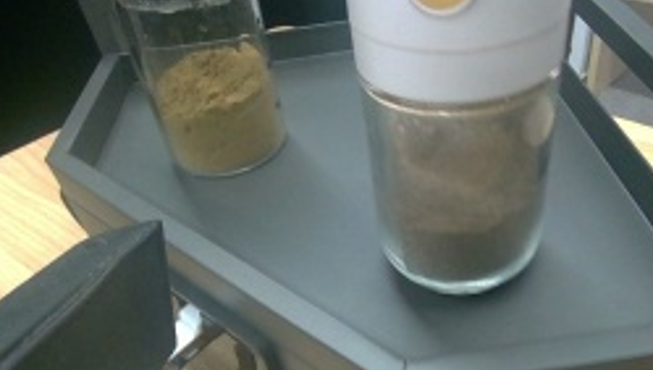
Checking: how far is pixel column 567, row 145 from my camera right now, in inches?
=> That's 10 in.
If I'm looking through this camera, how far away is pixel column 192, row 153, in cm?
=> The camera is 26 cm from pixel column 192, row 153.
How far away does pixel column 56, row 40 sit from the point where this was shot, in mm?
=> I'd say 720 mm.
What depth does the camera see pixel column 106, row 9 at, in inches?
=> Estimated at 13 in.
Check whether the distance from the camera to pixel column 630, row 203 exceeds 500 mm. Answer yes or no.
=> No.
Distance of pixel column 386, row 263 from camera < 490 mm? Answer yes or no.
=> Yes.
